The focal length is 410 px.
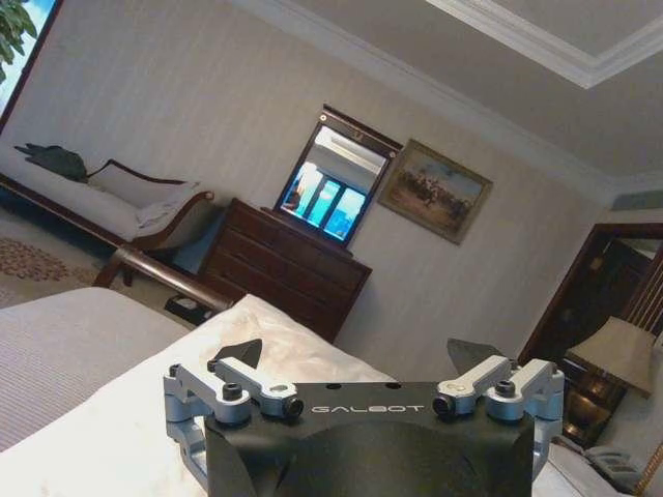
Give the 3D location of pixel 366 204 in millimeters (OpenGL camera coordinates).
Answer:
(273, 404, -3384)

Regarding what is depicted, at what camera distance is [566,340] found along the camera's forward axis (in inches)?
124.10

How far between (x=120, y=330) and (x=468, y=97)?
308.2 centimetres

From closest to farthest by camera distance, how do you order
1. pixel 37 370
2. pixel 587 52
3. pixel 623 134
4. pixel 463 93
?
1. pixel 37 370
2. pixel 587 52
3. pixel 623 134
4. pixel 463 93

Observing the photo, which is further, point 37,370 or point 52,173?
point 52,173

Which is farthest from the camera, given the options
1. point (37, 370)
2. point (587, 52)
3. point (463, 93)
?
point (463, 93)

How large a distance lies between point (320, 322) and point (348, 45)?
2247 millimetres

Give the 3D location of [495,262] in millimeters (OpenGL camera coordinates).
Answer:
(1377, -78, -3451)

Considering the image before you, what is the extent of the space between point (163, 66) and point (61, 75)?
82.9cm

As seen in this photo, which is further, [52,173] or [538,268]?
[538,268]

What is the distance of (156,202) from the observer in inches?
129.99

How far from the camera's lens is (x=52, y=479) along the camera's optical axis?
0.46m

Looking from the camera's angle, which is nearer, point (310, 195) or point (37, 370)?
point (37, 370)

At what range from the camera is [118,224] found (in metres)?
2.72

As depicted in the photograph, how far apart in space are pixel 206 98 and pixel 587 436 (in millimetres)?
3516

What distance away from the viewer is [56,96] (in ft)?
10.89

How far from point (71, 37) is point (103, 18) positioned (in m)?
0.30

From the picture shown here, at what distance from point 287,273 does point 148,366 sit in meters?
2.15

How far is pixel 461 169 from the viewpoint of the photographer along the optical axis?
3.39m

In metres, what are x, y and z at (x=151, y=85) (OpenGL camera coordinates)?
(-1.489, 1.379, -3.332)

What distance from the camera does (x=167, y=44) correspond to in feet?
10.87

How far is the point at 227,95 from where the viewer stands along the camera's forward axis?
3.35 m

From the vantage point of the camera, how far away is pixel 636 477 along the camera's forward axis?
1.85 m
